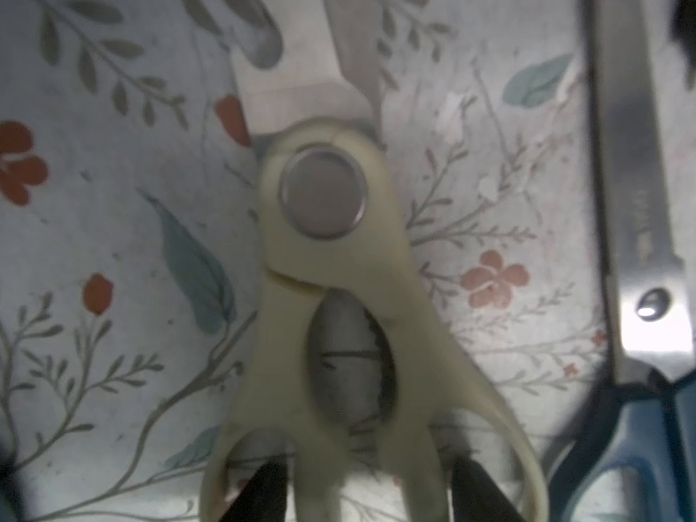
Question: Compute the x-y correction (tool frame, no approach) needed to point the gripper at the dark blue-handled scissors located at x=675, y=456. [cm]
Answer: In the plane normal to the approach direction, the tool must move to align with the dark blue-handled scissors located at x=675, y=456 by 7.9 centimeters to the right and 1.4 centimeters up.

